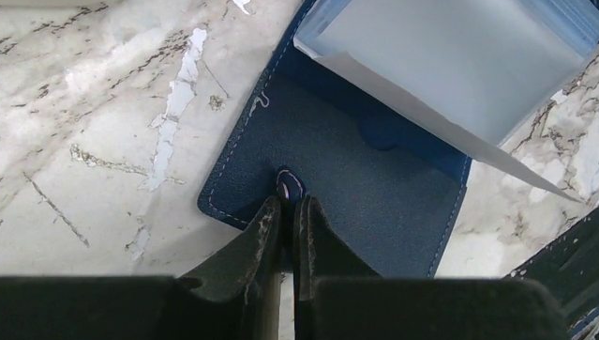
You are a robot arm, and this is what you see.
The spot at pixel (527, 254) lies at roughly 21.3 cm from the camera.
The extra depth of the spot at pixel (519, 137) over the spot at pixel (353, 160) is 2.9 cm.
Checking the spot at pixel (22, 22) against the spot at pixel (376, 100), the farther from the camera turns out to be the spot at pixel (376, 100).
